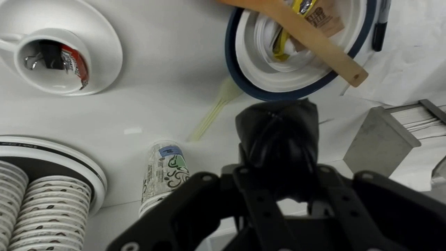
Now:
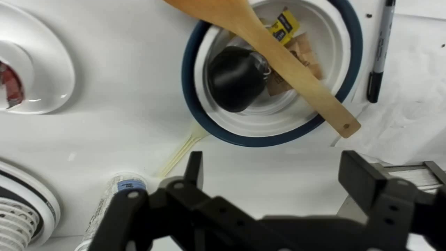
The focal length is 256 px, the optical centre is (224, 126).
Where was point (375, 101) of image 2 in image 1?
[380, 49]
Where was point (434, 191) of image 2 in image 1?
[428, 124]
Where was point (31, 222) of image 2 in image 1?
[87, 194]
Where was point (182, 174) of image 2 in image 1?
[212, 136]
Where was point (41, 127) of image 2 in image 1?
[89, 107]
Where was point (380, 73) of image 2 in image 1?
[384, 23]
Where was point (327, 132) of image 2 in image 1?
[337, 83]
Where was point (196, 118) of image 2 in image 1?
[235, 80]
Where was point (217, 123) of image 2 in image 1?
[252, 83]
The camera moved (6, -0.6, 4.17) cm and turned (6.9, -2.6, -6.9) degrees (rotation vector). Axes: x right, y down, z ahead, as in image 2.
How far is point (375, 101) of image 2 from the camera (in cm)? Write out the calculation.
Same point in image 1: (380, 49)
Lens distortion: small
With the camera's turn undone = (380, 49) rotated by (-6.9, 2.6, 6.9) degrees = (399, 100)
Disparity in x = 399 − 375 = 24 px
Pixels from centre = 399 − 224 = 175 px
Depth = (focal length × move right − pixels from centre × move ahead) / disparity = (256 × 6 − 175 × 4.17) / 24 = (1536 − 729.75) / 24 = 806.25 / 24 = 33.6 cm
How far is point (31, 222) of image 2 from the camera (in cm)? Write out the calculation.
Same point in image 1: (87, 194)
Lens distortion: small
With the camera's turn undone = (87, 194) rotated by (-6.9, 2.6, 6.9) degrees = (88, 209)
Disparity in x = 88 − 31 = 57 px
Pixels from centre = 88 − 224 = -136 px
Depth = (focal length × move right − pixels from centre × move ahead) / disparity = (256 × 6 − (-136) × 4.17) / 57 = (1536 − (-567.12)) / 57 = 2103.12 / 57 = 36.9 cm
